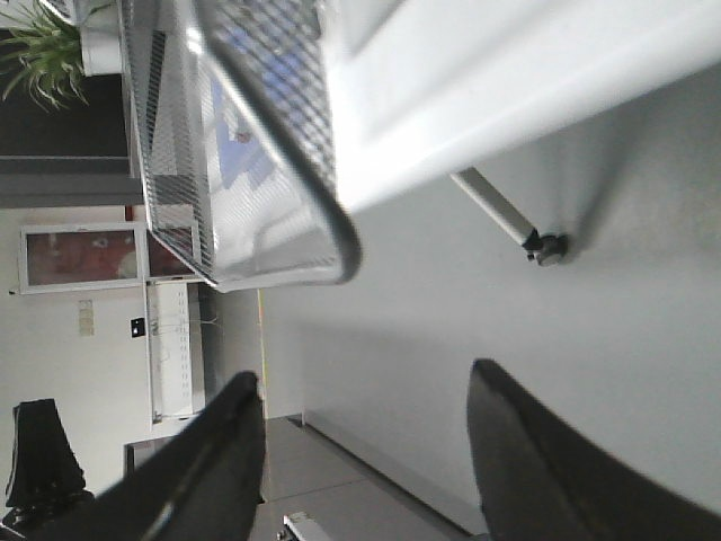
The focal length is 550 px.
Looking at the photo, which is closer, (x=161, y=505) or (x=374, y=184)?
(x=161, y=505)

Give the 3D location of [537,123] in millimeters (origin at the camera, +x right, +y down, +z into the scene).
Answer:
(72, -53, 221)

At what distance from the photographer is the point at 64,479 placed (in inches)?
15.93

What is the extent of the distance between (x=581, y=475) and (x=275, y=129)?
7.5 cm

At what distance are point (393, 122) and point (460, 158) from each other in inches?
2.84

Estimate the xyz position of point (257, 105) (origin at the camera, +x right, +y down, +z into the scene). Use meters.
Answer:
(-0.018, -0.028, 0.102)

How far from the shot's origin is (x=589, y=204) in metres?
1.076

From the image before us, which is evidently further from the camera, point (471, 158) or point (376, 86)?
point (376, 86)

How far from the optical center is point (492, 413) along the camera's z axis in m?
0.096

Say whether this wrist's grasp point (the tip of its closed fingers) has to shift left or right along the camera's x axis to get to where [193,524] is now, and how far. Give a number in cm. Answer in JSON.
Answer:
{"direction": "left", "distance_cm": 2.4}

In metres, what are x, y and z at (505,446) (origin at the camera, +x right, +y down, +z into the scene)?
(0.024, 0.031, 0.091)

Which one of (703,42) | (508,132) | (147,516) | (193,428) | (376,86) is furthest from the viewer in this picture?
(376,86)

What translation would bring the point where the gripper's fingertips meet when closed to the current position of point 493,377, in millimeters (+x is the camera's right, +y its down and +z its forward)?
(23, -10, -13)

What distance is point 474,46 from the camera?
0.796 ft

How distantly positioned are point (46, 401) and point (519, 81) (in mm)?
391

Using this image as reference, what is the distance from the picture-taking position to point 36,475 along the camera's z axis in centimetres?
39.4

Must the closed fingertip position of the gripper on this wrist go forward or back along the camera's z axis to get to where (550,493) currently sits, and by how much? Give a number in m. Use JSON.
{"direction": "back", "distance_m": 0.044}

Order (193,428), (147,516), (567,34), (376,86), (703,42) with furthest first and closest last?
(376,86) → (567,34) → (703,42) → (193,428) → (147,516)

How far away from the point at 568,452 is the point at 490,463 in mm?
24

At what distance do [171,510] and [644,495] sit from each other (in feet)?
0.188

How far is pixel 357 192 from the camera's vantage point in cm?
38.4

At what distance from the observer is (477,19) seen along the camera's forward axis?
0.239 m

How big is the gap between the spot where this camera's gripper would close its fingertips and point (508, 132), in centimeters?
15.8

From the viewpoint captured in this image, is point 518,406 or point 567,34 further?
point 567,34

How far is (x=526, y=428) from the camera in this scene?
85mm

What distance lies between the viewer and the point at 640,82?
179mm

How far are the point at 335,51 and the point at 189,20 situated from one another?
11.87 inches
